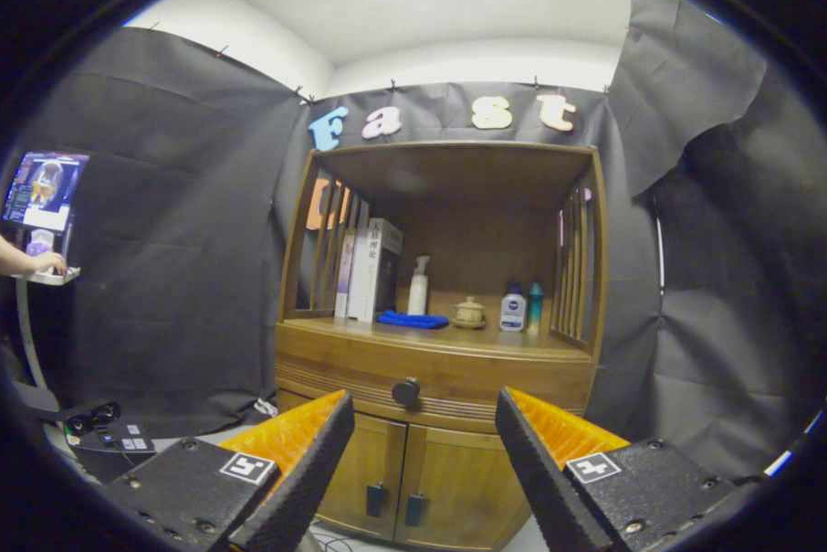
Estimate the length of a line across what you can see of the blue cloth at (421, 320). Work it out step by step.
Real size: about 15.6 cm
Opposite edges: (379, 317), (447, 323)
Size in the image = sqrt((447 - 379)^2 + (323 - 317)^2) = 68 px
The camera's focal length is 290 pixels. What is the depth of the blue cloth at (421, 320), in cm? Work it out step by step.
Depth = focal length * real size / size in the image = 290 * 15.6 / 68 = 66.5 cm
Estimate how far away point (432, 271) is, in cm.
80.4
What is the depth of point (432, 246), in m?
0.81
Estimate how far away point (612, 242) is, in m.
0.90
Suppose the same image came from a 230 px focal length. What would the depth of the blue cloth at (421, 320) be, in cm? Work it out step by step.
Depth = focal length * real size / size in the image = 230 * 15.6 / 68 = 52.8 cm
